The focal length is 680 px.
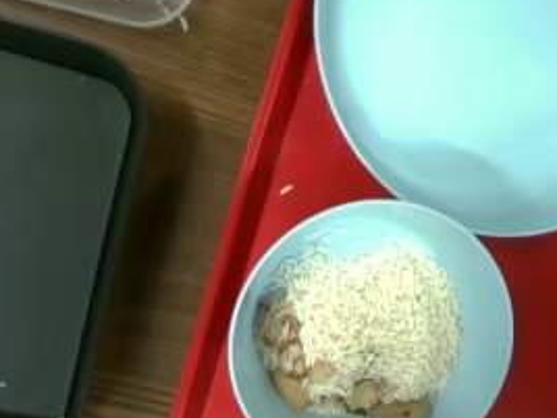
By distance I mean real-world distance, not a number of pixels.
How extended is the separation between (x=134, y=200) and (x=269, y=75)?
0.078 m

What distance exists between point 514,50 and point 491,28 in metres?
0.015

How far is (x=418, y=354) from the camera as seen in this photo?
0.957 feet

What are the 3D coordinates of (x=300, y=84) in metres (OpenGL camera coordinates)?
(0.011, 0.054, -0.300)

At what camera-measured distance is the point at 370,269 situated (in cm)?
29.3

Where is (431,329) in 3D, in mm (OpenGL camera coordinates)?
(68, -54, -292)

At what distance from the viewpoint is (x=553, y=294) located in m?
0.323

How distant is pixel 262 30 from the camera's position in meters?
0.298

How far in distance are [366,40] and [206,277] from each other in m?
0.126

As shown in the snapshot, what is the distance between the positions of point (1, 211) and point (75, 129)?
0.045 meters

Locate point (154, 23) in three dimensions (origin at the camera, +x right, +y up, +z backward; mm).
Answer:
(-49, 75, -292)

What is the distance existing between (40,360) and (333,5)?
19.6 cm

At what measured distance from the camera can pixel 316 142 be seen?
0.995 feet

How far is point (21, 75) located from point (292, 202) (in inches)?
4.70

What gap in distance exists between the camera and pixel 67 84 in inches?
11.47

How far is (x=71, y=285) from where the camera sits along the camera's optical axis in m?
0.301

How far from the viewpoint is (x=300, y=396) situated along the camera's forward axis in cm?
29.7

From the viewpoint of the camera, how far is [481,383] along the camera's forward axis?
11.02 inches
